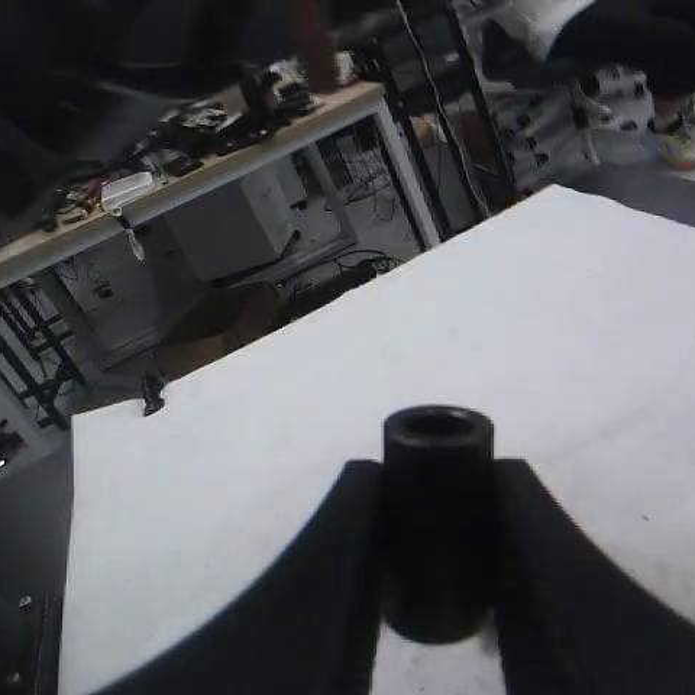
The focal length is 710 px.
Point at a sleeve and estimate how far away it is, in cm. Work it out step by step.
Position in the image: (436, 529)
Opposite edges: (440, 406), (440, 645)
Size in the image = 645 - 406 = 239 px
True size ~ 3.6 cm
Distance from the camera = focal length * true size / size in the image = 710 * 3.6 / 239 = 10.7 cm
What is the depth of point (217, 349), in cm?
207.8
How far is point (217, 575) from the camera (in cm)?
48.1
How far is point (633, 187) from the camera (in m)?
0.779
